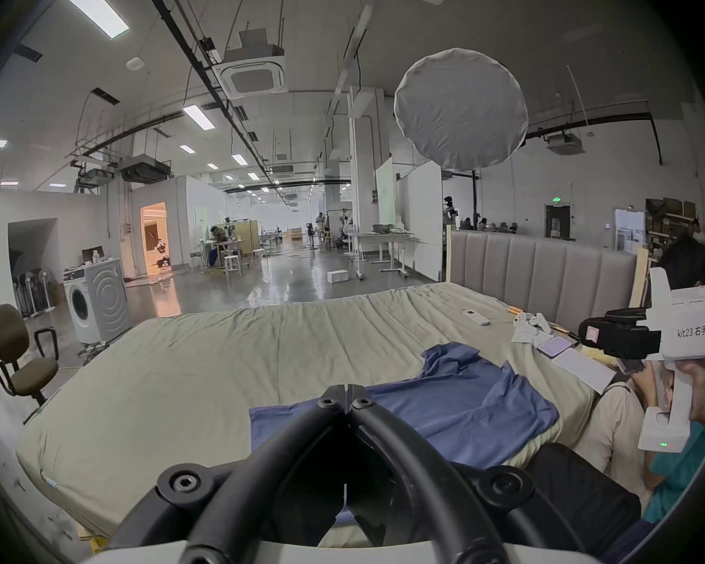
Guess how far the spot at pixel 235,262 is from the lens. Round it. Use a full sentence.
The spot at pixel 235,262 appears at a camera distance of 5.0 m.

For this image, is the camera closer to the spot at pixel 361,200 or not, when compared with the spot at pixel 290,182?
yes

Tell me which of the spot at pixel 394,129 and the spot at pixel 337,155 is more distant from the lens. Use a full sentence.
In this photo, of the spot at pixel 394,129 and the spot at pixel 337,155, the more distant one is the spot at pixel 337,155.

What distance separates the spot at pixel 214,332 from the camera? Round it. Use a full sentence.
Looking through the camera, the spot at pixel 214,332 is about 0.9 m away.

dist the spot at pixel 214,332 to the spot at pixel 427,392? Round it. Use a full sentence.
distance from the spot at pixel 214,332 to the spot at pixel 427,392 is roughly 0.9 m

